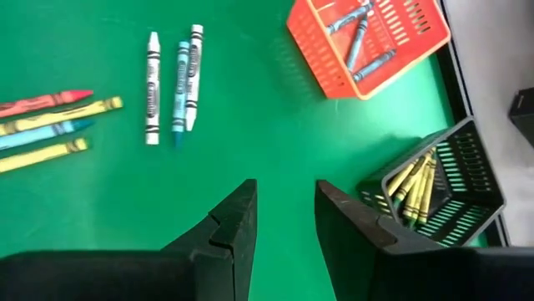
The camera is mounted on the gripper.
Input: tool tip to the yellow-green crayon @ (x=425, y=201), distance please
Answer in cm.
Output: The yellow-green crayon @ (x=425, y=201) is 27.5 cm away.
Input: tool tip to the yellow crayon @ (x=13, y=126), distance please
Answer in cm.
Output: The yellow crayon @ (x=13, y=126) is 19.6 cm away.
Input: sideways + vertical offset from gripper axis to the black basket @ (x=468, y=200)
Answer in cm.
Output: To center the black basket @ (x=468, y=200) on the tool axis, the gripper moves 23.3 cm right and 11.6 cm down.
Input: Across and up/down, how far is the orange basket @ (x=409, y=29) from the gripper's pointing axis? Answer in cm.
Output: Move the gripper 15.2 cm right and 7.5 cm up.
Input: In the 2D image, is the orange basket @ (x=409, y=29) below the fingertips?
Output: No.
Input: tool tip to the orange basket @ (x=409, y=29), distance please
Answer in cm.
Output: The orange basket @ (x=409, y=29) is 29.5 cm away.
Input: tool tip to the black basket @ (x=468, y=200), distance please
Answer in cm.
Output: The black basket @ (x=468, y=200) is 32.1 cm away.
